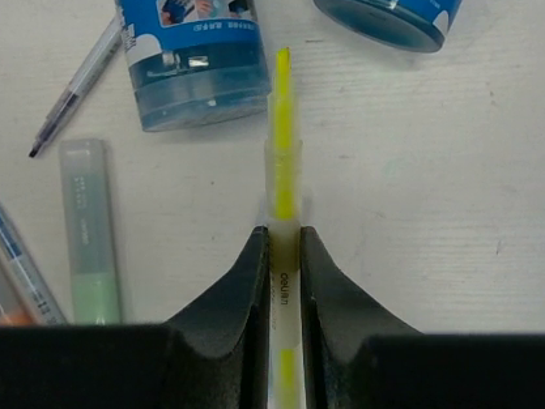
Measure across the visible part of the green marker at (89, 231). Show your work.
Real size ≈ 2.3 cm
Endpoints: (67, 234), (110, 230)
Size in pixels = √((110 - 67)² + (234 - 230)²) = 43 px
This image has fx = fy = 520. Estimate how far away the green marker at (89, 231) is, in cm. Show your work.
Distance from the camera = focal length · real size / size in pixels = 520 · 2.3 / 43 = 27.8 cm
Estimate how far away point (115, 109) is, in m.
0.28
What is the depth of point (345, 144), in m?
0.27
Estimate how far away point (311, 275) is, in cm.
10.5
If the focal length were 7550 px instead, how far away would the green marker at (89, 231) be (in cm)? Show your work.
Distance from the camera = focal length · real size / size in pixels = 7550 · 2.3 / 43 = 403.8 cm
